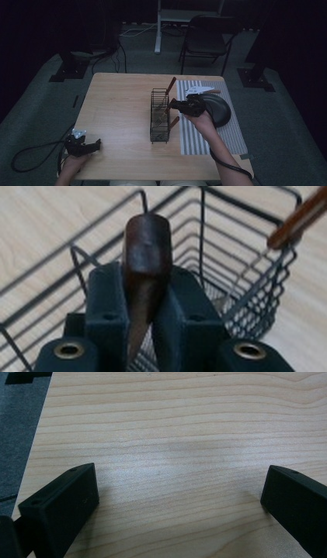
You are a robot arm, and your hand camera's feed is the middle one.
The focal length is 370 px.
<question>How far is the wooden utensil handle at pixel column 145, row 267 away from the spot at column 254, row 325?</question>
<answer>Approximately 23.4 cm.</answer>
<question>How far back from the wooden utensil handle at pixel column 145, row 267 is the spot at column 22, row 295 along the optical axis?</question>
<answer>Approximately 26.9 cm.</answer>
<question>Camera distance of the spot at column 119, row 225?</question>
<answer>Approximately 41.6 cm.</answer>
